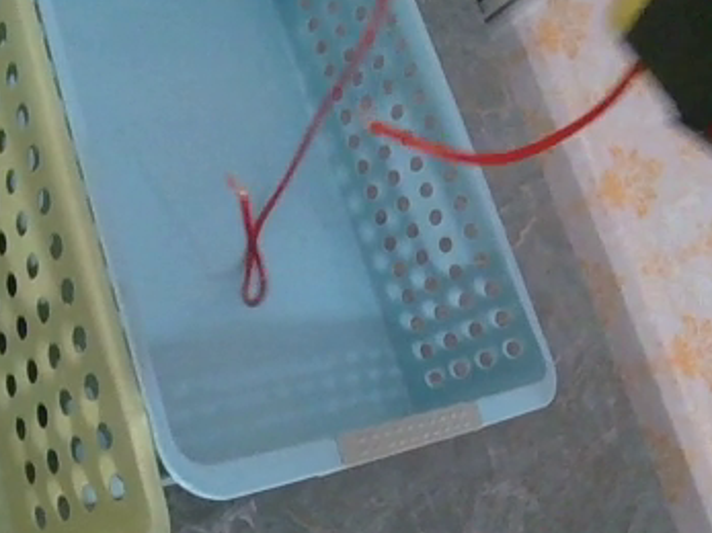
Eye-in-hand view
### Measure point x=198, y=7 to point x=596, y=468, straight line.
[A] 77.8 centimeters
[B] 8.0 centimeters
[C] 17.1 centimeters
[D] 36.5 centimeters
D

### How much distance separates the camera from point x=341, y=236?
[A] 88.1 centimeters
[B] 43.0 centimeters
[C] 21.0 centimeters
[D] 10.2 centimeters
B

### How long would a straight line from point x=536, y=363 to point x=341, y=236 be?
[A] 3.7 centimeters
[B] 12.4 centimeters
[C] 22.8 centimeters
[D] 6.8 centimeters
B

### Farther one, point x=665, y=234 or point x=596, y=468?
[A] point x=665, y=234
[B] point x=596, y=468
A

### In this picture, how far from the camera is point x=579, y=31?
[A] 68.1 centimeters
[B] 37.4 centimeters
A

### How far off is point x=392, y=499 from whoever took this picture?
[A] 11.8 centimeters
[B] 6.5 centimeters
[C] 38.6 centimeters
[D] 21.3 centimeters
C

